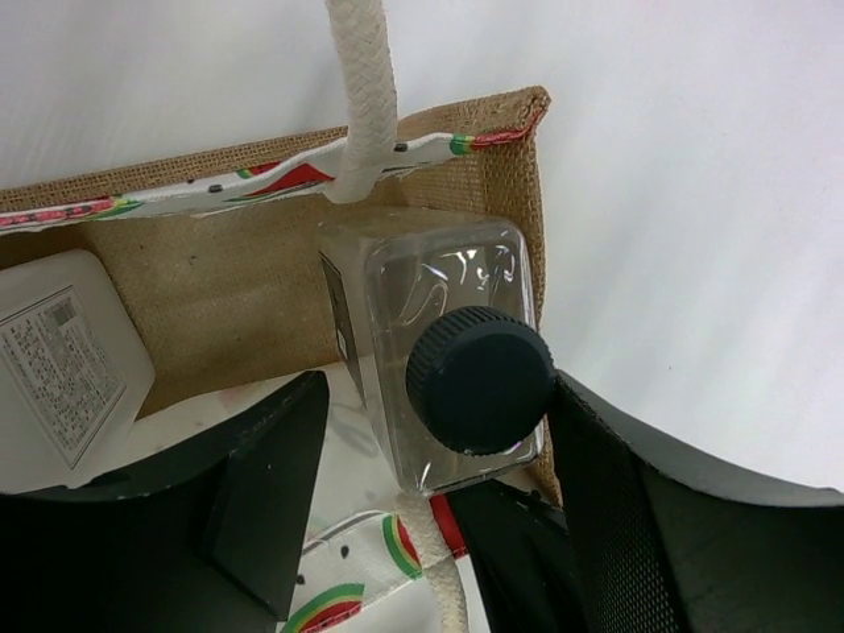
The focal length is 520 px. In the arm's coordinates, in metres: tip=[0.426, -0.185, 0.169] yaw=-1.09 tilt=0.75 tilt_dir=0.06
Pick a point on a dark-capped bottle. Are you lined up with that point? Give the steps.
Dark-capped bottle: at (449, 303)
Where the gripper would land if lowered vertically: (340, 303)
Gap right in the picture ≈ -0.001 m
Gap up in the picture ≈ 0.026 m
Picture right, in the arm's axes = (cos(yaw), sin(yaw)) = (cos(-1.09), sin(-1.09)) = (0.462, -0.887)
Picture up, in the arm's axes = (-sin(yaw), cos(yaw)) = (0.887, 0.462)
Move = gap right * picture right + gap up * picture up = -0.001 * (0.462, -0.887) + 0.026 * (0.887, 0.462) = (0.023, 0.013) m
Goal = tip + move = (0.426, -0.185) + (0.023, 0.013) = (0.449, -0.172) m
Length of the move = sqrt(0.023^2 + 0.013^2) = 0.026 m
Lined up (within 0.02 m)? 0.026 >= 0.02, so no
